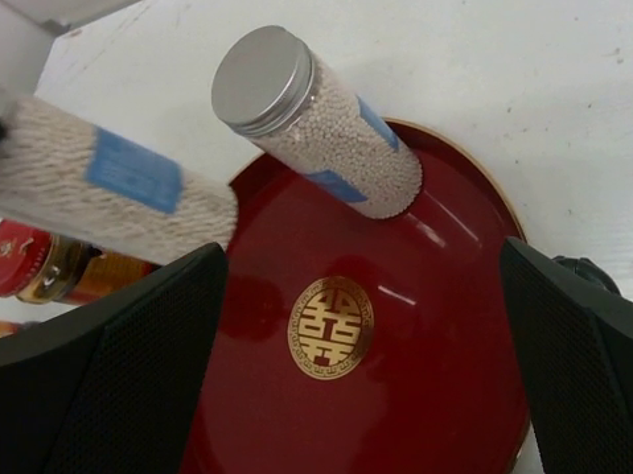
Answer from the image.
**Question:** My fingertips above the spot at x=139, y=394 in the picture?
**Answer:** Yes

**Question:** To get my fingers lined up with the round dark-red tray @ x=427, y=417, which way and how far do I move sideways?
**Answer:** Right by 34 millimeters

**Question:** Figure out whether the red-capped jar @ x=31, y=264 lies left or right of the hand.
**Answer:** Left

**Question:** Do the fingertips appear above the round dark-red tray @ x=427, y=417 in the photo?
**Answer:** Yes

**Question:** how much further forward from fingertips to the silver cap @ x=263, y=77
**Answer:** Around 125 millimeters

